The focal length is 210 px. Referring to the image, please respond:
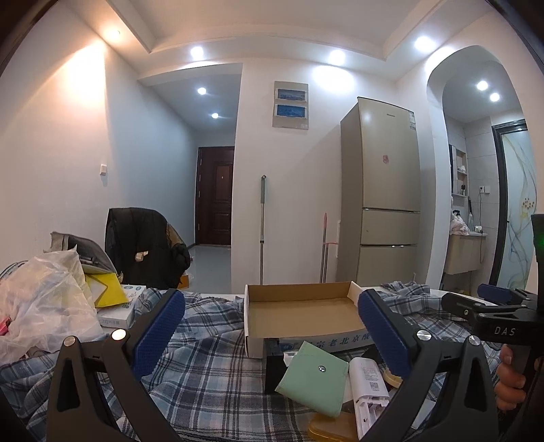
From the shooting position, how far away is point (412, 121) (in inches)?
46.78

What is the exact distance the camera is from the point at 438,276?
1.42 m

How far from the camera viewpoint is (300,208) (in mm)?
1746

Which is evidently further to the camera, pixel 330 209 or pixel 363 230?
pixel 330 209

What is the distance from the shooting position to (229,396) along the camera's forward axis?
0.588 ft

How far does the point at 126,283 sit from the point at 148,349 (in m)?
1.51

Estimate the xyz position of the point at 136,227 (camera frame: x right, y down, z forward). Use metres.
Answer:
(-0.925, -0.013, 1.213)

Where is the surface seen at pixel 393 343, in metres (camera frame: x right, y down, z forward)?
(0.051, 0.047, 0.067)

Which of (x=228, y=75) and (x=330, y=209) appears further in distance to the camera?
(x=228, y=75)

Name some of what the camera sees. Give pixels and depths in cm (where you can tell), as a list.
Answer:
- plastic bag (41, 306)
- fridge (384, 190): 125.7 cm
- white tube (369, 381): 16.3 cm
- dark jacket (143, 248): 123.3 cm
- green pouch (315, 376): 17.6 cm
- empty shallow cardboard box (303, 315): 37.1 cm

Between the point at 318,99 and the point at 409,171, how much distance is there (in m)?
1.05

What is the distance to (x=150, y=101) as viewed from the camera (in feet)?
6.54

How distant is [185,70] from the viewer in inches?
63.74

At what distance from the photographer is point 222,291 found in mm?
2119

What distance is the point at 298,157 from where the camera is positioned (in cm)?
170.5

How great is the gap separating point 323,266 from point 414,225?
30.47 inches

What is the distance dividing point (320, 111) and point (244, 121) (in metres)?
0.69

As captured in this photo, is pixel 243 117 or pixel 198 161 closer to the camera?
pixel 243 117
